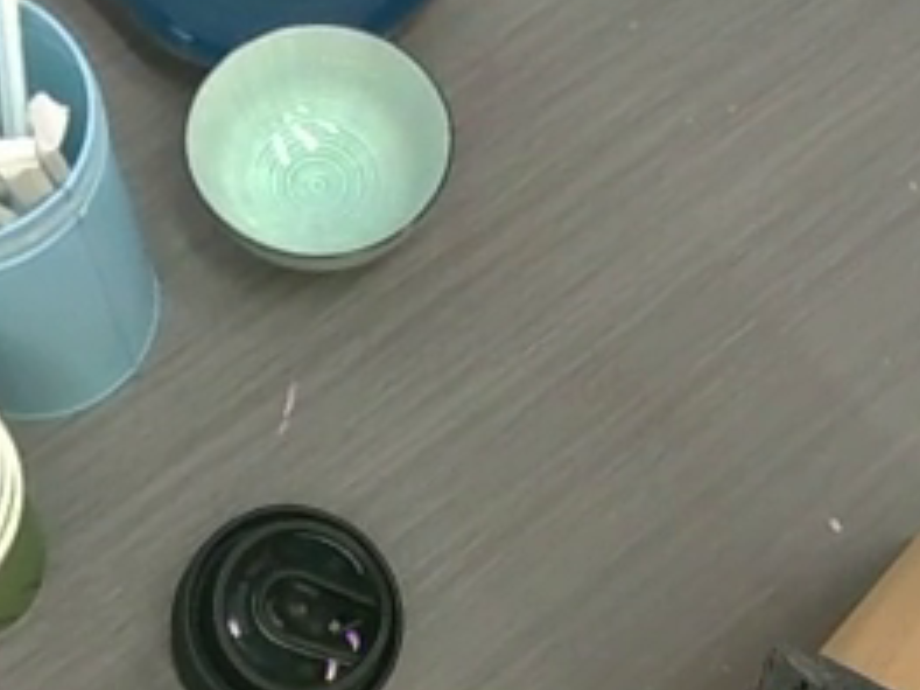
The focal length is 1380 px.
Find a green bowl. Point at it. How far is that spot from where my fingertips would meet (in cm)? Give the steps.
Where the fingertips would meet: at (367, 666), depth ≈ 14.9 cm
Green bowl: at (320, 124), depth ≈ 60.6 cm
Forward = object depth - fingertip depth = 60.6 - 14.9 = 45.7 cm
Right of the fingertips ≈ -3.1 cm
Down from the fingertips ≈ -18.3 cm
Total distance = sqrt(forward^2 + right^2 + down^2) = sqrt(45.7^2 + (-3.1)^2 + (-18.3)^2) = 49.3 cm
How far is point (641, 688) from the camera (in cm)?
56.5
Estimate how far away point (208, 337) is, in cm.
60.6
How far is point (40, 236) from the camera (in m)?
0.461
